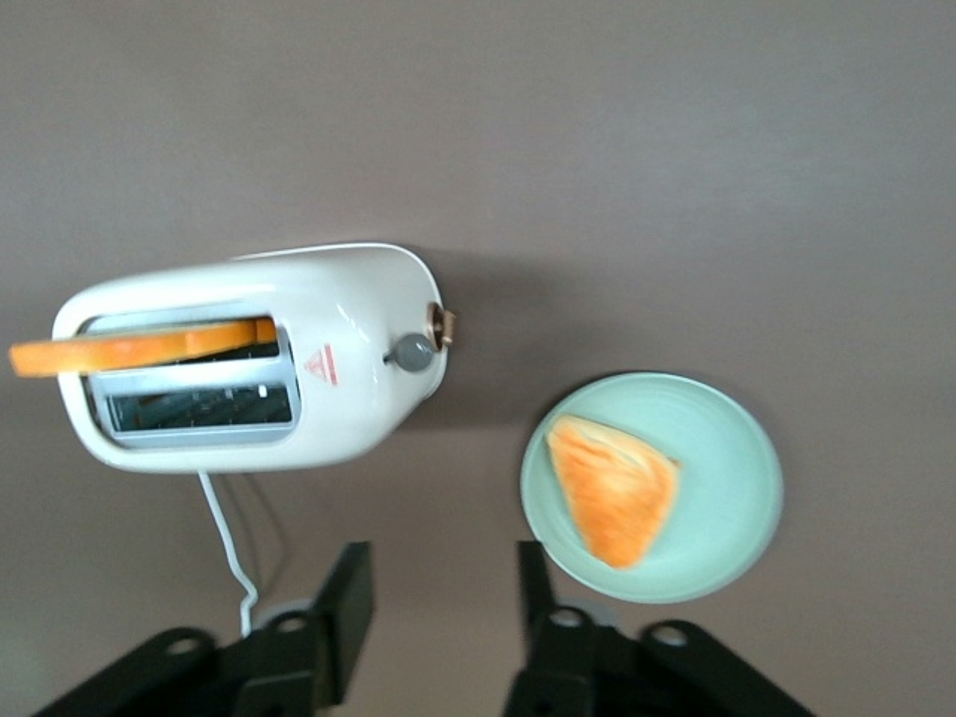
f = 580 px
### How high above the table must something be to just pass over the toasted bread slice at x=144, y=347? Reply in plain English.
The top of the toasted bread slice at x=144, y=347 is 0.225 metres above the table.

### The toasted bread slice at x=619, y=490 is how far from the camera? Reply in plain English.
Measured from the camera, the toasted bread slice at x=619, y=490 is 0.439 metres away.

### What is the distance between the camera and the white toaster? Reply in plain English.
From the lens, the white toaster is about 0.331 metres away.

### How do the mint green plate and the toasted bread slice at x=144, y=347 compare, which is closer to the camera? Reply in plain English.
Weighing the mint green plate against the toasted bread slice at x=144, y=347 for camera distance, the nearer is the toasted bread slice.

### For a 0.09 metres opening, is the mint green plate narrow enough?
no

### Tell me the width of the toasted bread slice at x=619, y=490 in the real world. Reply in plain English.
Measured across, the toasted bread slice at x=619, y=490 comes to 0.108 metres.

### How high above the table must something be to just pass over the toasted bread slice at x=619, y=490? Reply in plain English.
Measured up from the table, the highest point of the toasted bread slice at x=619, y=490 is at 0.050 metres.

